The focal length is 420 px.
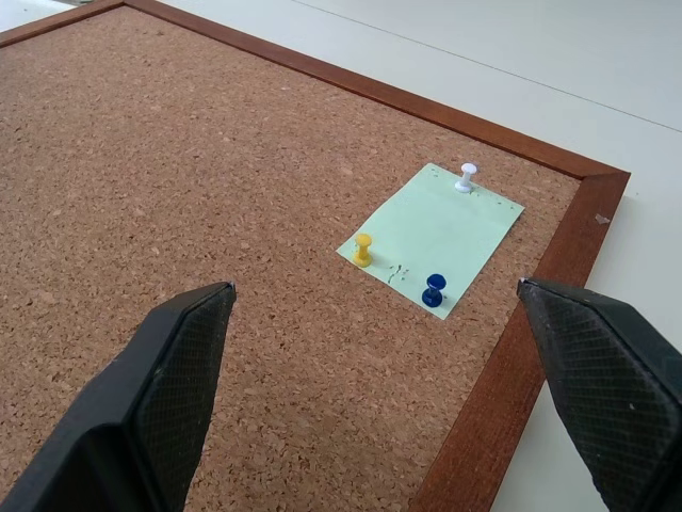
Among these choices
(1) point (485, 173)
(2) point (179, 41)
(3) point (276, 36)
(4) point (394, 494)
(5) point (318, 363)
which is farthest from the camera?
(3) point (276, 36)

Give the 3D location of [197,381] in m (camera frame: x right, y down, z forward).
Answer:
(-0.026, 0.023, 0.078)

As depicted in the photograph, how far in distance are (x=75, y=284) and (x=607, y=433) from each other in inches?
6.75

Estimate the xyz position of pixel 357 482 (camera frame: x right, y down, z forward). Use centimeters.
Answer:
(0.6, 6.4, 11.8)

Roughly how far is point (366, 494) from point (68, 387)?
99mm

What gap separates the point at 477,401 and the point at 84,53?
31.6 centimetres

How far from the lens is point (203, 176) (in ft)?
0.655

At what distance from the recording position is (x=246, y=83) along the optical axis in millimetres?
256

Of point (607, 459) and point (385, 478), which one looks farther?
point (385, 478)

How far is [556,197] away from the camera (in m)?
0.195

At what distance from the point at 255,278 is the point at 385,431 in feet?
0.240

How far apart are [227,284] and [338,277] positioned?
6.9 centimetres

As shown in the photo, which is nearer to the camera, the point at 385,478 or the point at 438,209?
the point at 385,478

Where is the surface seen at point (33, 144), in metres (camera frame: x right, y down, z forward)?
(-0.156, -0.058, 0.214)

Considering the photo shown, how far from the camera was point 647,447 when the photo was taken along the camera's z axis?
0.202ft

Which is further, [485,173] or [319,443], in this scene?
[485,173]

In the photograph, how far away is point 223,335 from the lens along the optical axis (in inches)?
3.76

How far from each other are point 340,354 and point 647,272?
0.140 meters

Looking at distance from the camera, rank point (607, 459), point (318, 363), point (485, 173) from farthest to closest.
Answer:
point (485, 173) → point (318, 363) → point (607, 459)

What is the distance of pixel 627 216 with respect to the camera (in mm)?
202

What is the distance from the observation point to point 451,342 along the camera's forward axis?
0.147 meters

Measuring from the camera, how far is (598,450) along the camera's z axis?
7.2cm

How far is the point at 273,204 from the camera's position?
188 millimetres
